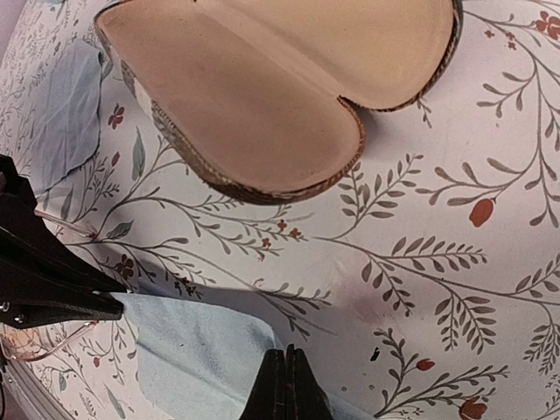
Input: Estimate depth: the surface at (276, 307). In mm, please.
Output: Close to 119 millimetres.
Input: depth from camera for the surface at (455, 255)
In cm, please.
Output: It's 9.3 centimetres away.
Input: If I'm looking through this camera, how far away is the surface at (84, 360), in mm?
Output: Estimated at 178 millimetres.
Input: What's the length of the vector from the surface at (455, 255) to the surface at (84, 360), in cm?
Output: It's about 25.4 centimetres.
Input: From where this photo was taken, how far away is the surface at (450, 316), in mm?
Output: Approximately 92 millimetres.
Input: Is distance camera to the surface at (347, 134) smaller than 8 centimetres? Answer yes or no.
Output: No
